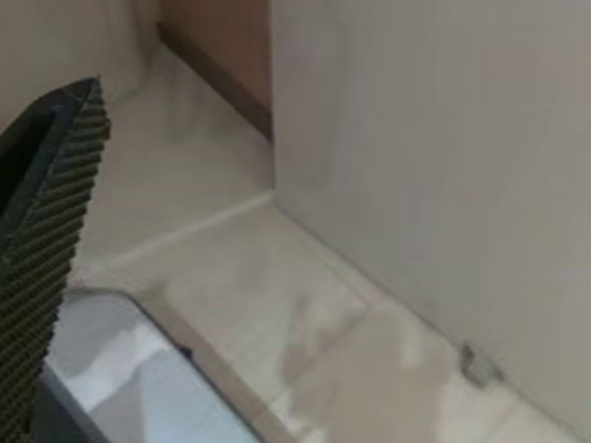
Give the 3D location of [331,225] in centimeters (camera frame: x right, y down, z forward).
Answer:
(4.3, 0.3, 96.5)

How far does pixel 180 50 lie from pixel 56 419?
0.604m

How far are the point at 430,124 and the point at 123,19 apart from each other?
21.08 inches

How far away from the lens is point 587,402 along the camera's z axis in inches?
31.60

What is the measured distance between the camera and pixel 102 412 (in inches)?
27.91

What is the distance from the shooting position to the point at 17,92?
1.015 meters

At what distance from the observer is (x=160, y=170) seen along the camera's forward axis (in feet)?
3.583

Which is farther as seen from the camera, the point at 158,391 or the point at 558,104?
the point at 158,391

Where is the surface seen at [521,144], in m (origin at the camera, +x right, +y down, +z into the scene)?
(0.174, -0.059, 0.623)

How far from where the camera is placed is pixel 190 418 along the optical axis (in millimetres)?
704

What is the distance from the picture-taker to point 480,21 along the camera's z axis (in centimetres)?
56.5

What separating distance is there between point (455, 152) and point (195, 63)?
1.756ft

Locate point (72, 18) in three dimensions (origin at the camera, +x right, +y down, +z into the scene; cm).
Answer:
(-27.3, -25.0, 100.0)

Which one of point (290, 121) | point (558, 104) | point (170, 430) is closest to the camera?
point (558, 104)

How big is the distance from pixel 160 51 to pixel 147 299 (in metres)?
0.368

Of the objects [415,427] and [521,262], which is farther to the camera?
[415,427]

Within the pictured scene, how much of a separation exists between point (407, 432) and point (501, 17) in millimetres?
504

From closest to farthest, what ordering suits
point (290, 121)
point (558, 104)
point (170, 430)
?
point (558, 104) < point (170, 430) < point (290, 121)

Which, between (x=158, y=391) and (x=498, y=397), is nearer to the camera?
(x=158, y=391)

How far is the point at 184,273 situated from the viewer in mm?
1029

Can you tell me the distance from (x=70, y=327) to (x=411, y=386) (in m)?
0.382

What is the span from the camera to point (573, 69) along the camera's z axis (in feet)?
1.741

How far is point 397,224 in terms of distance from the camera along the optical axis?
2.788 feet
